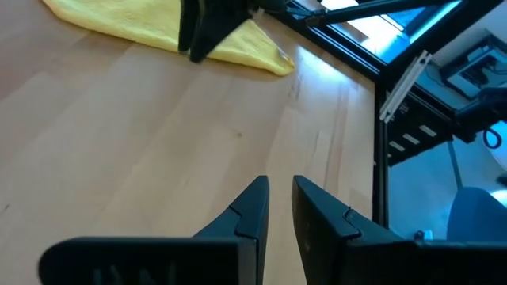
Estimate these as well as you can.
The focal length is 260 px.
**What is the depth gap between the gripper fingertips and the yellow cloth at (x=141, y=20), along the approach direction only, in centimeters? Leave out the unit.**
31.2

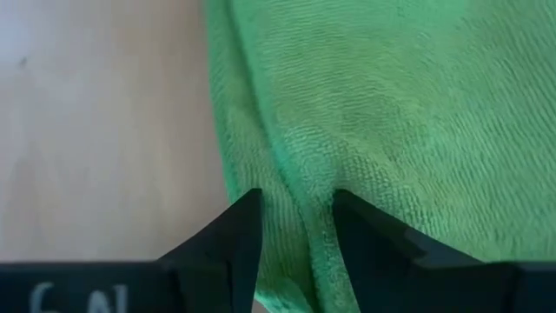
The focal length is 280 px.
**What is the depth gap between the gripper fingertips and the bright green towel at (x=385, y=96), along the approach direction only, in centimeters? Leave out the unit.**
2.0

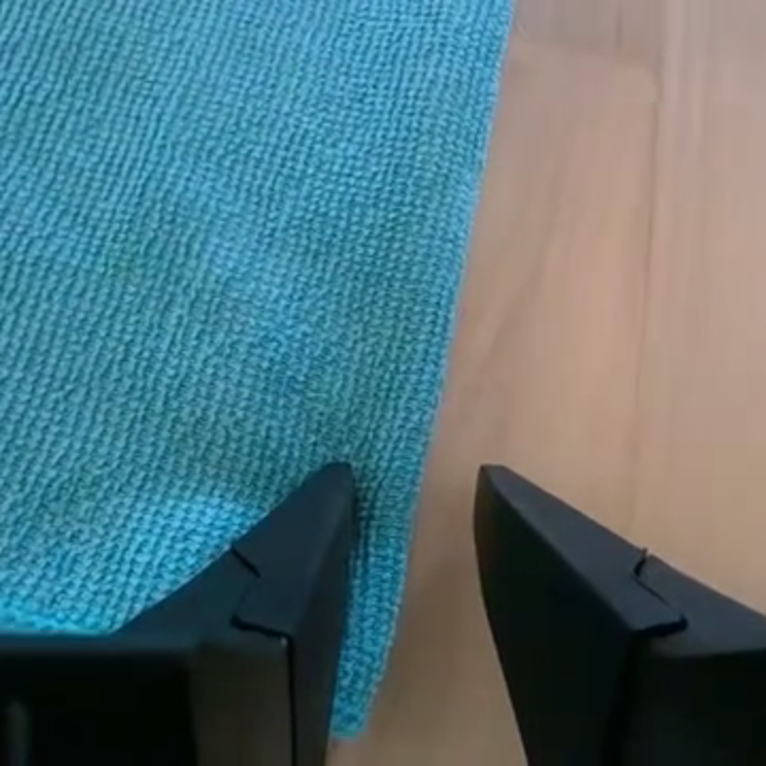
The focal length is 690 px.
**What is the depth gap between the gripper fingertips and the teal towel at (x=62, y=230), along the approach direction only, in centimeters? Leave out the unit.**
2.6

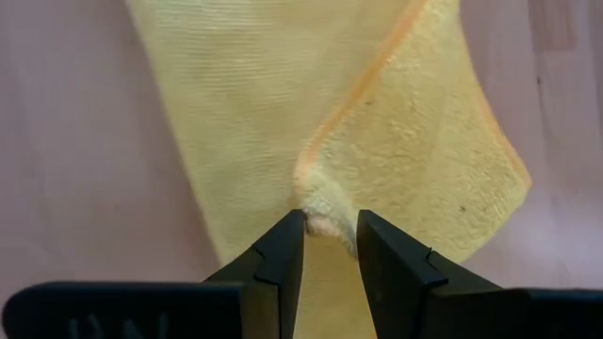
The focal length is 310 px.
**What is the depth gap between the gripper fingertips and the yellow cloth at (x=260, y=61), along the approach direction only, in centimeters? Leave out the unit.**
3.1

